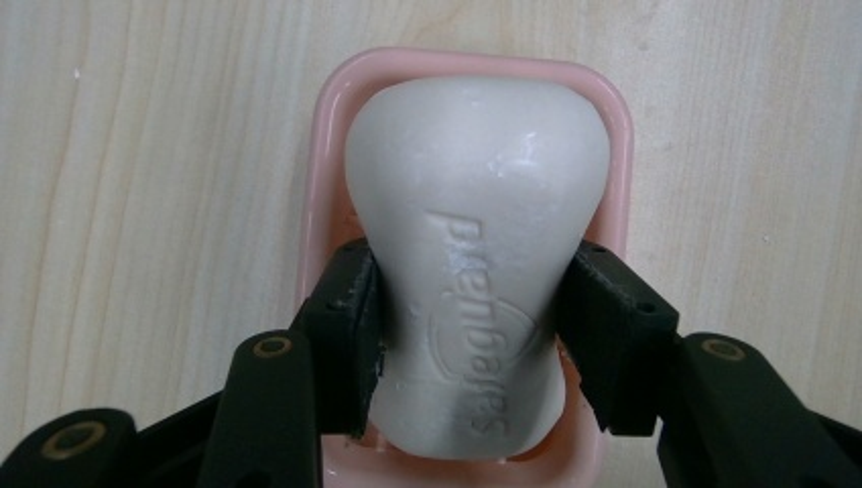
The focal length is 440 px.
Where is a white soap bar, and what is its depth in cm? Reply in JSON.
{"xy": [476, 157], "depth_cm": 7.5}
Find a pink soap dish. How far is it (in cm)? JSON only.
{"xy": [362, 462], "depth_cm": 12.3}
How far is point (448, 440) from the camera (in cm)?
9.0
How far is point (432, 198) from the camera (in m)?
0.077
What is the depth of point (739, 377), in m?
0.062
